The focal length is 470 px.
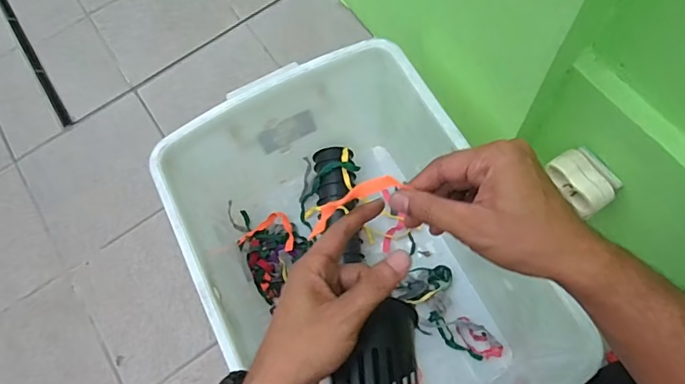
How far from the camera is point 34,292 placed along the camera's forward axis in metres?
0.93

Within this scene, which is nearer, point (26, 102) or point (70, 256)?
point (70, 256)

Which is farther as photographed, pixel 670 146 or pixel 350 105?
pixel 350 105

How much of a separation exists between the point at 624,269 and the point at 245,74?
93.6 cm

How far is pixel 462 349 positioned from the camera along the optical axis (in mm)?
791

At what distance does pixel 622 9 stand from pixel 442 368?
1.913 feet

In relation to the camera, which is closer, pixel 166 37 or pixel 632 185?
pixel 632 185

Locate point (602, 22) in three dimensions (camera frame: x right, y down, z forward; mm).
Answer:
(312, -202, 570)

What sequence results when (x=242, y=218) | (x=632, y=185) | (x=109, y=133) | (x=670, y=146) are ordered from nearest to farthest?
(x=670, y=146) < (x=632, y=185) < (x=242, y=218) < (x=109, y=133)

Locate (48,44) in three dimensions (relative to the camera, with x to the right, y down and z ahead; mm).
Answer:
(-714, -357, 1176)

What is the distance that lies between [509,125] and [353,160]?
1.042 feet

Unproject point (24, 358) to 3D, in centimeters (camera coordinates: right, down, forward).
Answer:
(-60.5, 31.9, 89.5)

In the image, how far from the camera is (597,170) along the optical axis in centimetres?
65.7

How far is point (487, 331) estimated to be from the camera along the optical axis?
78.6 centimetres

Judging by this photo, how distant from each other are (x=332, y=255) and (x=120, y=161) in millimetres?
807

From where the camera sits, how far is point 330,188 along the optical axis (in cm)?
86.9

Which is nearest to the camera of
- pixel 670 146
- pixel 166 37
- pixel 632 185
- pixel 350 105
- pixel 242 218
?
pixel 670 146

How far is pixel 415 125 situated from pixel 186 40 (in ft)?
2.25

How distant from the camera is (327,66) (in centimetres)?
70.2

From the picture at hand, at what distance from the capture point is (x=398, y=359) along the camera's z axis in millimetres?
328

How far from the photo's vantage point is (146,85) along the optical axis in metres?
1.09

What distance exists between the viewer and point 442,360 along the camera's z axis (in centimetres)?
79.0

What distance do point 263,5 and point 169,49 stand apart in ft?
0.80
